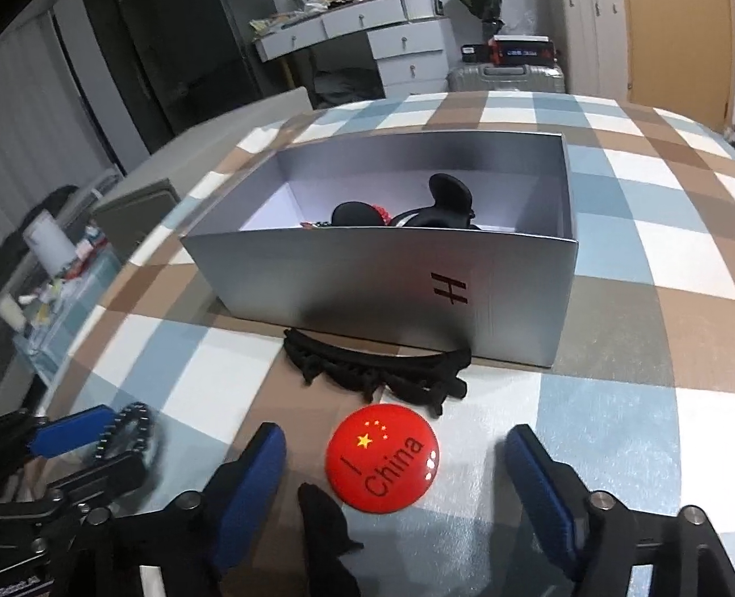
From where the picture was taken, the silver box located at (388, 275) is about 128 millimetres away.
The estimated depth of pixel (330, 591) from the camera is 83 millimetres.
The nearer to the camera, of pixel (272, 197) and pixel (467, 57), is pixel (272, 197).
From the lens, pixel (238, 176) is about 418 millimetres away.
Of the pair pixel (568, 116) and pixel (554, 142), the one farther out is pixel (568, 116).
Seen from the camera, pixel (478, 140) lies at a depth of 165 millimetres.
From pixel (330, 591) to the silver box located at (388, 275) it is 113 millimetres.
